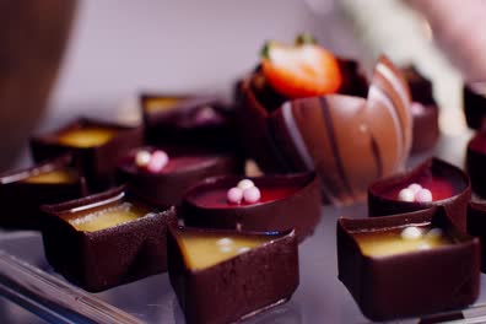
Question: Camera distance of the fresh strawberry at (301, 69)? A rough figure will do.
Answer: Its depth is about 41 cm.

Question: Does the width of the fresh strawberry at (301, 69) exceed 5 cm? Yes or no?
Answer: No.

